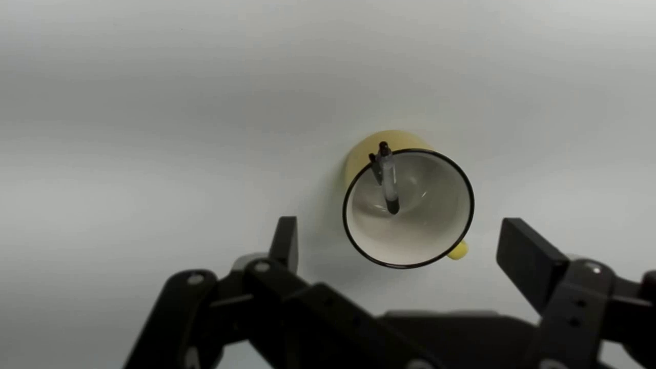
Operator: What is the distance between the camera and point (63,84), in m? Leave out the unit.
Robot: 0.320
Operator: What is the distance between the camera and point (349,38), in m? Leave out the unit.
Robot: 0.314
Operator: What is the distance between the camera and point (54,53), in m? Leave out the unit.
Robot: 0.311
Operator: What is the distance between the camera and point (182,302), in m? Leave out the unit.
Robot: 0.098
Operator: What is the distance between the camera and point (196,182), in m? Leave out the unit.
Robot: 0.358
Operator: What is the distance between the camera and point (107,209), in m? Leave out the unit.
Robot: 0.366
